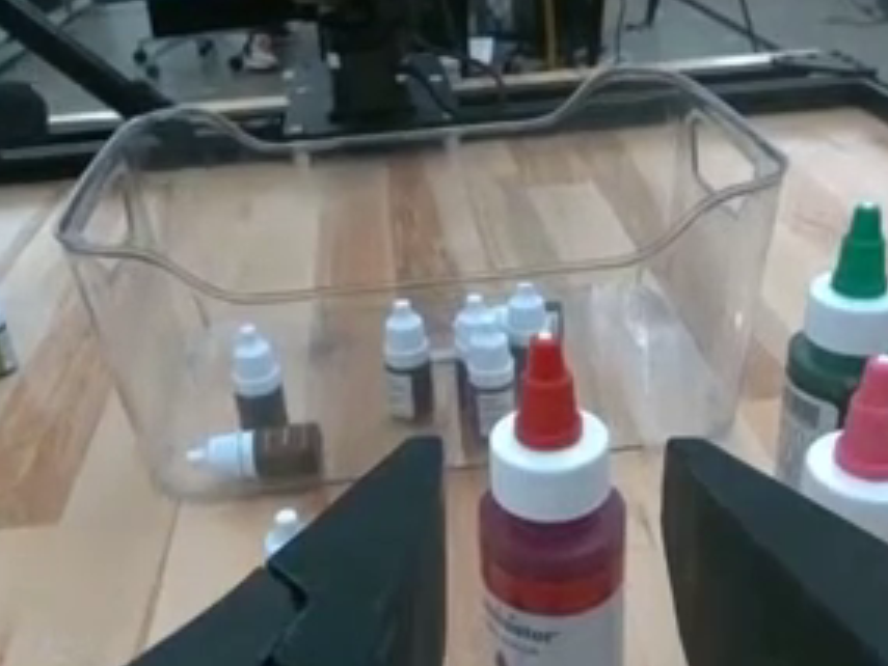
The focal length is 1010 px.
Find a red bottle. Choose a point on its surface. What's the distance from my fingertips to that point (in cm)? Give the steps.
Where the fingertips would meet: pixel (555, 471), depth ≈ 10.9 cm
Red bottle: pixel (546, 577), depth ≈ 22.6 cm
Forward = object depth − fingertip depth = 22.6 − 10.9 = 11.7 cm
Right of the fingertips ≈ 0.9 cm
Down from the fingertips ≈ 4.4 cm
Distance = √(forward² + right² + down²) = √(11.7² + 0.9² + 4.4²) = 12.5 cm
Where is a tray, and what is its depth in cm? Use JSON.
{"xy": [110, 203], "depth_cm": 35.2}
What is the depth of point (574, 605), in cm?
23.0
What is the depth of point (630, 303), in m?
0.35
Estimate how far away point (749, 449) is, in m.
0.38
